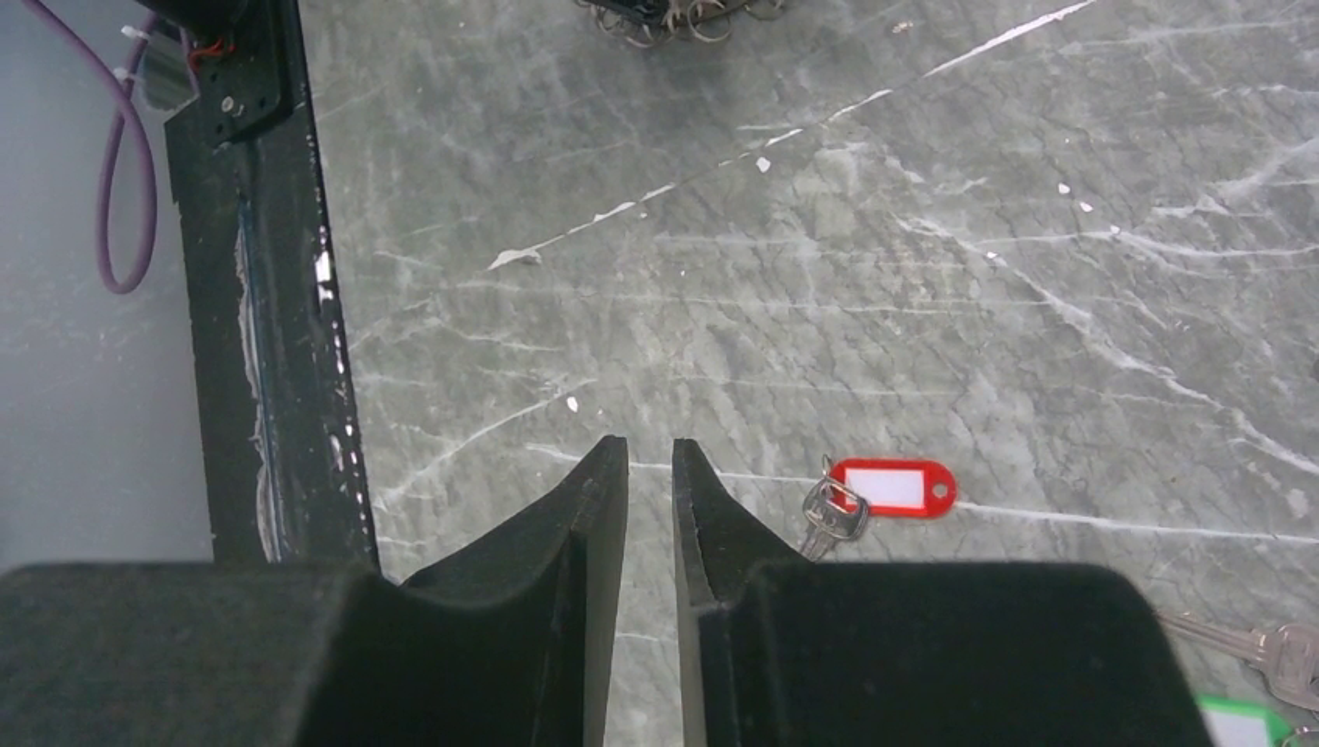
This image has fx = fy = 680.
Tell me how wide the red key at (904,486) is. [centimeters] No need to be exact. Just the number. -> 2
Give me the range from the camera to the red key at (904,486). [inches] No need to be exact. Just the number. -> 10
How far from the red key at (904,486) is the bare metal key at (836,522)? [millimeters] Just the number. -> 31
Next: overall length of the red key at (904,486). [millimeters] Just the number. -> 41
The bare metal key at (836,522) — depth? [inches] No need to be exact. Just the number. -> 11
